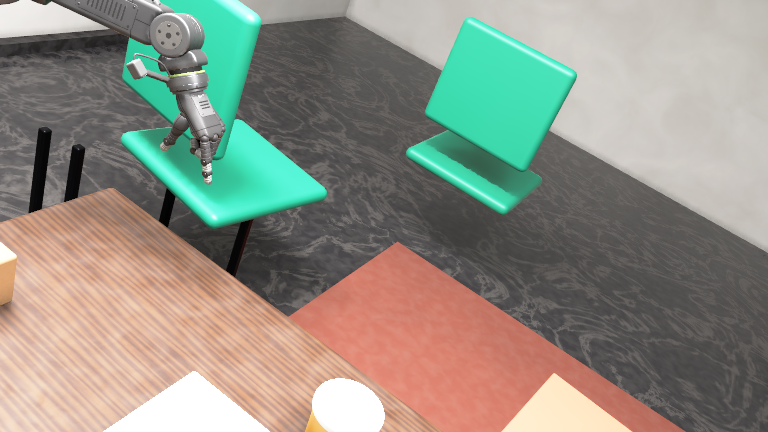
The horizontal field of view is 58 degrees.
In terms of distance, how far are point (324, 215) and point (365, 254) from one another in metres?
0.274

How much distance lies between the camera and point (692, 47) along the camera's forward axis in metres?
4.386

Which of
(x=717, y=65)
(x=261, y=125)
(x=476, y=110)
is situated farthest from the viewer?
(x=717, y=65)

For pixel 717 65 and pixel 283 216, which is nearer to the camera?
pixel 283 216

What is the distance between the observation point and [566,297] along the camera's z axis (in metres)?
3.103

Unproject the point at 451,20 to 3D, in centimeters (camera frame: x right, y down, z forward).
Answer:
(50.1, -145.1, 511.1)

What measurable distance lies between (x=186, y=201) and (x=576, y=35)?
11.816 feet

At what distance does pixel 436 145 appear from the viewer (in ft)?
9.008

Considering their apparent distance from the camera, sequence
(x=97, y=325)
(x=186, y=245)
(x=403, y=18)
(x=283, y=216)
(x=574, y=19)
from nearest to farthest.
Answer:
(x=97, y=325), (x=186, y=245), (x=283, y=216), (x=574, y=19), (x=403, y=18)

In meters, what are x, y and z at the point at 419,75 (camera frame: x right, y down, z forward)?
(0.256, -1.015, 4.972)

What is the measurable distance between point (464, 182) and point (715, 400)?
141.6 cm

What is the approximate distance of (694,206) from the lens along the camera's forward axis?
15.296ft

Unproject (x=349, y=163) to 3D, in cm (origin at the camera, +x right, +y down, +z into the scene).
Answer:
(-17.2, -26.1, 342.6)

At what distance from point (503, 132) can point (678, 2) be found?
2.637m

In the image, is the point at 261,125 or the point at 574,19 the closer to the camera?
the point at 261,125

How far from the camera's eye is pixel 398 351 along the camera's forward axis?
2.371 m

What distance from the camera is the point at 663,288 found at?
11.589 ft

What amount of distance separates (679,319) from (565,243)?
64.9 cm

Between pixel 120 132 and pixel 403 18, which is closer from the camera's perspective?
pixel 120 132

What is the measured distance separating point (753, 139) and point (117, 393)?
4426 millimetres

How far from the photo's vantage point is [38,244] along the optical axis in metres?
1.135

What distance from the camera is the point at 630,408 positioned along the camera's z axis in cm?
257.7

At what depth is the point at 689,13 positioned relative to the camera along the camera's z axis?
4.338 meters
